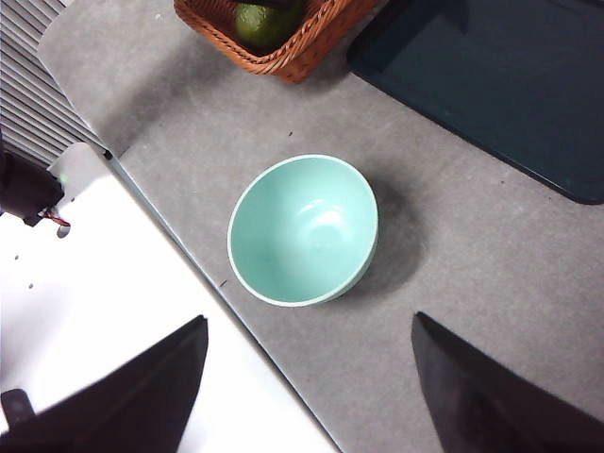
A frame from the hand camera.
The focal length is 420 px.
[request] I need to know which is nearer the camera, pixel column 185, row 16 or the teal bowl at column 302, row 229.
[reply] teal bowl at column 302, row 229
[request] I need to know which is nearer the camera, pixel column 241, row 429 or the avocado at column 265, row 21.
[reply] pixel column 241, row 429
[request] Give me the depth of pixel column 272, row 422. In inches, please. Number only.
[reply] 12.8
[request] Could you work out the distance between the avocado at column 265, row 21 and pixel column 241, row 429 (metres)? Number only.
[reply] 0.370
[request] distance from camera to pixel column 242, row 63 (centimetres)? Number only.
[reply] 39.3
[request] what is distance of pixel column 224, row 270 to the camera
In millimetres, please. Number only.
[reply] 391
